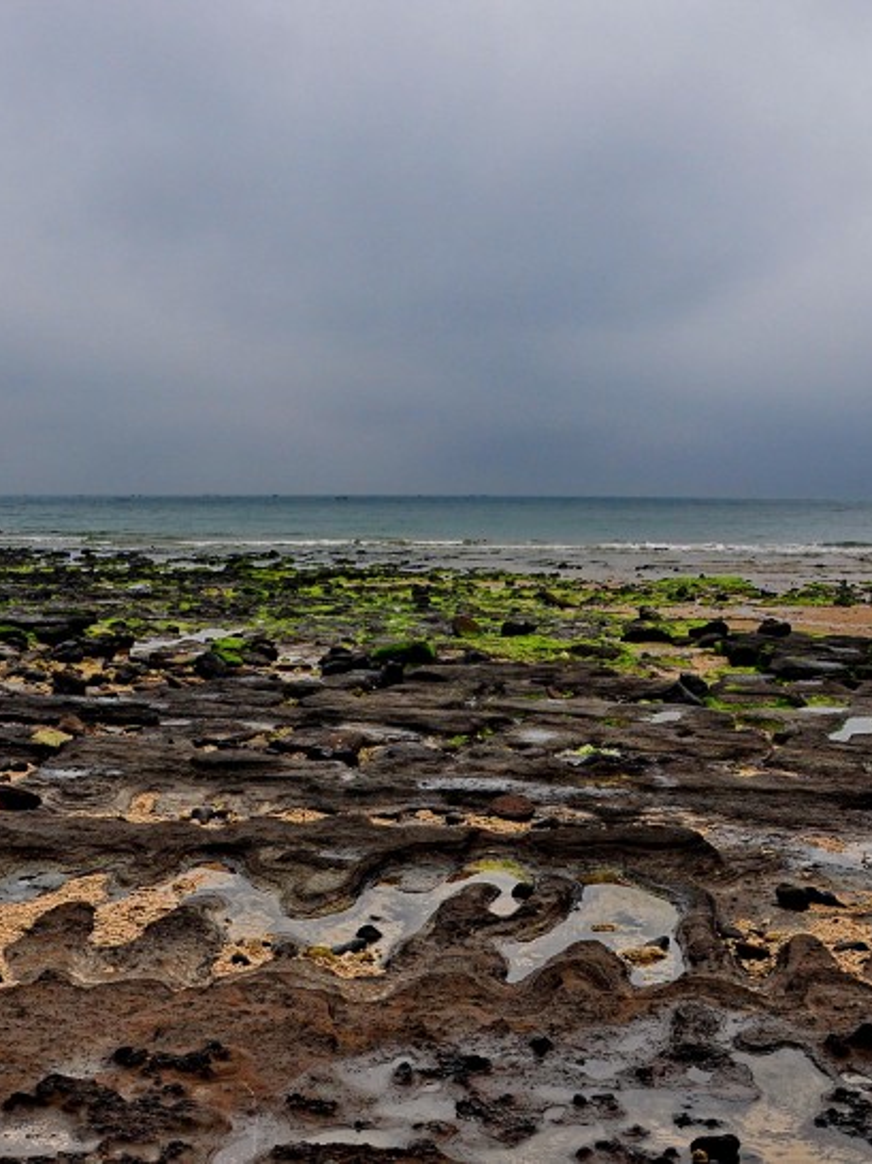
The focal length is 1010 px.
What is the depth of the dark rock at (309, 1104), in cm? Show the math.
Edges: (285, 1100), (337, 1111)
True size: about 26.6 cm
Size in the image = sqrt((337 - 285)^2 + (1111 - 1100)^2) = 53 px
Distance from the camera = focal length * true size / size in the image = 1010 * 26.6 / 53 = 506.9 cm
